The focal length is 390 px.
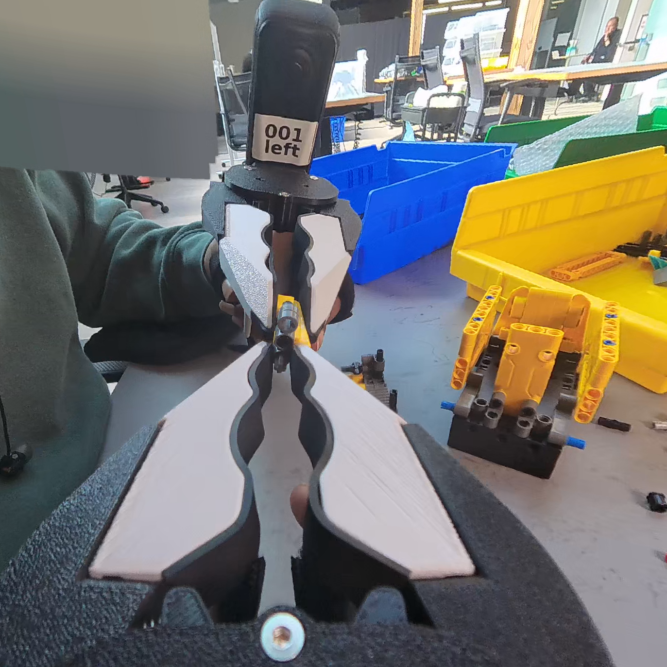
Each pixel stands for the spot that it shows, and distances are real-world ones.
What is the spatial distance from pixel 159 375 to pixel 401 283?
0.283m

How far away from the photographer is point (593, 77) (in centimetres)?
287.2

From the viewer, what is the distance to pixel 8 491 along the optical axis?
0.178m

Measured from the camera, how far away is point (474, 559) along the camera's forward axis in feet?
0.210

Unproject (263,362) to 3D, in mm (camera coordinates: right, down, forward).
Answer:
(-22, 10, 120)

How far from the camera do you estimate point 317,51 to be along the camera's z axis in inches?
8.92

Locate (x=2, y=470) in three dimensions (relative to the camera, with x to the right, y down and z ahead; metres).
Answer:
(-0.174, 0.072, 0.179)

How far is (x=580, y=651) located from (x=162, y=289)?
37.2 cm

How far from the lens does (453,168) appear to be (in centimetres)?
48.9

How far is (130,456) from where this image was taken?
0.254 feet

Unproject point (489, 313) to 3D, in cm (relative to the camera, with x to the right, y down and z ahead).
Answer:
(9.3, -0.9, 25.6)

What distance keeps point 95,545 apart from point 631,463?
0.282 m

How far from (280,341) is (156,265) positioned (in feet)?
0.892

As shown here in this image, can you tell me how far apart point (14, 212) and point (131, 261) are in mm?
117

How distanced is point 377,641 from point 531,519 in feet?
0.645

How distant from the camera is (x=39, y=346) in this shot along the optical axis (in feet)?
0.775

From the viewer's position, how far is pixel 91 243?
361 mm

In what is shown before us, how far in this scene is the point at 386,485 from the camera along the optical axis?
77 mm
